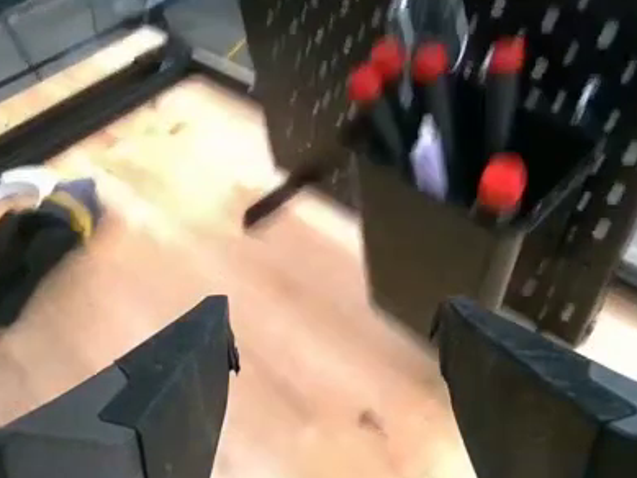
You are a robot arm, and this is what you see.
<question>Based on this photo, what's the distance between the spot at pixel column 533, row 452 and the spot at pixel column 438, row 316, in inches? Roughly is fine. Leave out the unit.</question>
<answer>8</answer>
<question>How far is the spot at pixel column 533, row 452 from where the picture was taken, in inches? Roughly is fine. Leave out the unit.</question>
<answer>3</answer>
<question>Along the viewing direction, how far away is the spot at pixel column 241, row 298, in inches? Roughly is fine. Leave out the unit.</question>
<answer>18</answer>
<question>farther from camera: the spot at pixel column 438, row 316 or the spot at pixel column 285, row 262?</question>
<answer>spot at pixel column 285, row 262</answer>
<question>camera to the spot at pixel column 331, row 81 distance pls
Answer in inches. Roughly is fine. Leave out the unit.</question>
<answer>15</answer>
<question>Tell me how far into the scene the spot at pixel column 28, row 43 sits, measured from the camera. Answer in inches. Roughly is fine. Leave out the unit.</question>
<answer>104</answer>
